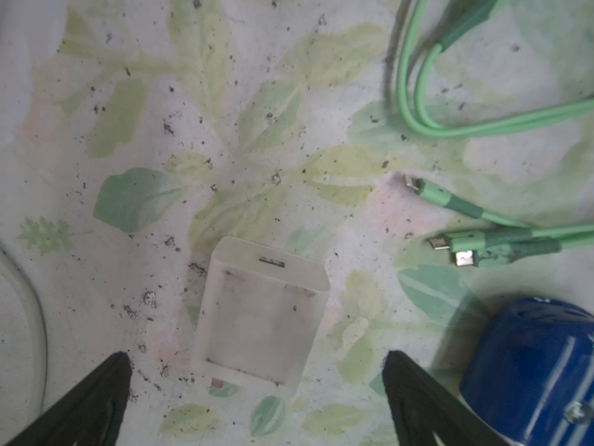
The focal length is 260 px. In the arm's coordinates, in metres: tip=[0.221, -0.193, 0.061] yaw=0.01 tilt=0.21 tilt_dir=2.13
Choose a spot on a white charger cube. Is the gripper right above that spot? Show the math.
White charger cube: pixel (266, 292)
Spot straight below the gripper: (266, 327)
Offset right in the picture: about 0.000 m
Offset up in the picture: about 0.016 m
Picture right, in the arm's axes = (cos(yaw), sin(yaw)) = (cos(0.01), sin(0.01)) = (1.000, 0.010)
Picture up, in the arm's axes = (-sin(yaw), cos(yaw)) = (-0.010, 1.000)
Move = offset right * picture right + offset up * picture up = 0.000 * (1.000, 0.010) + 0.016 * (-0.010, 1.000) = (0.000, 0.016) m
New position = tip + move = (0.221, -0.193) + (0.000, 0.016) = (0.221, -0.177) m
Length of the move = sqrt(0.000^2 + 0.016^2) = 0.016 m
Lined up (within 0.02 m)? 0.016 < 0.02, so yes
